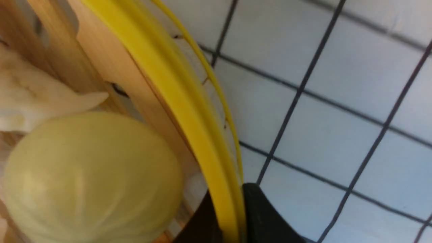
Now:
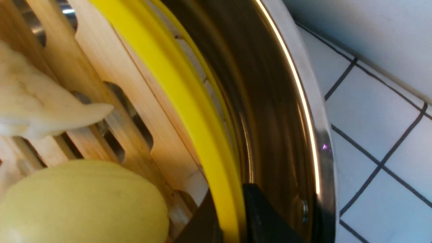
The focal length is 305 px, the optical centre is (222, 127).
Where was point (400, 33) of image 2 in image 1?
out of view
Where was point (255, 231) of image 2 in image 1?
on the gripper
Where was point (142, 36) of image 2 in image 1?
moved
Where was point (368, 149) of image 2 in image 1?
out of view
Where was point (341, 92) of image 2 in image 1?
out of view
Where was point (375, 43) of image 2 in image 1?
out of view
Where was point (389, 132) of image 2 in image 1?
out of view
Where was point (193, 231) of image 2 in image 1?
on the gripper
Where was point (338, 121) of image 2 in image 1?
out of view
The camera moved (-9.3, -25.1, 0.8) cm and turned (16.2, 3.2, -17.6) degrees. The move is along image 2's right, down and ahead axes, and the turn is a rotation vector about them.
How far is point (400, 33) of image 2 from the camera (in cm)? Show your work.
Match in image 1: out of view, so can't triangulate
Depth ≈ 14.1 cm
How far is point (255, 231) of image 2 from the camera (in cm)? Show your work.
Match in image 1: it moves with the camera, so can't triangulate
Depth ≈ 8.3 cm
